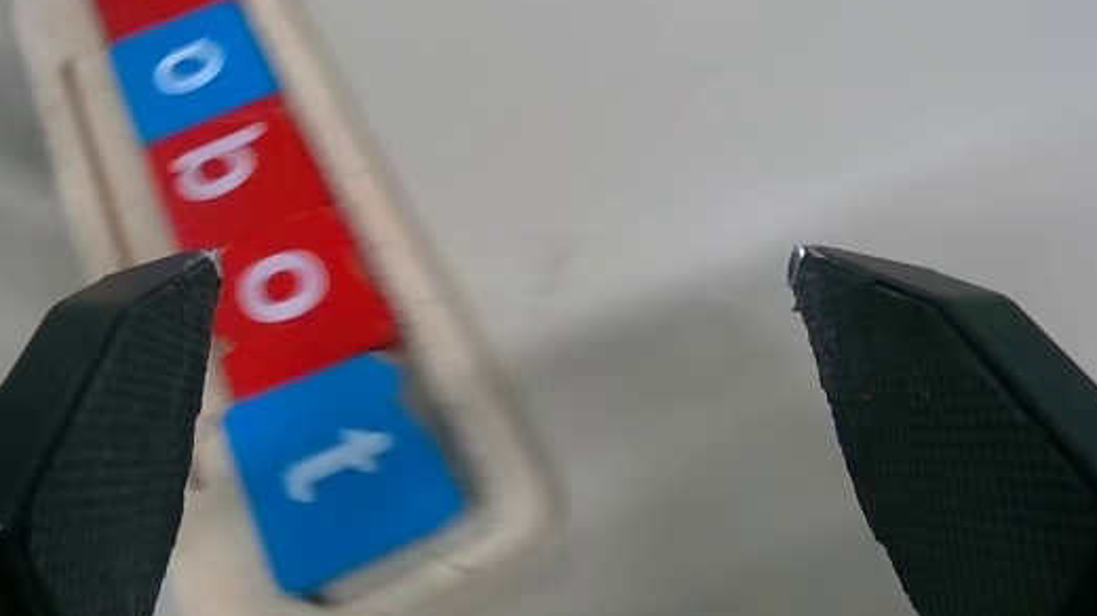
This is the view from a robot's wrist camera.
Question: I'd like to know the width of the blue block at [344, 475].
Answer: Looks like 3.0 cm.

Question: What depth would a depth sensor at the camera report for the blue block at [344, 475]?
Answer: Looks like 13.2 cm.

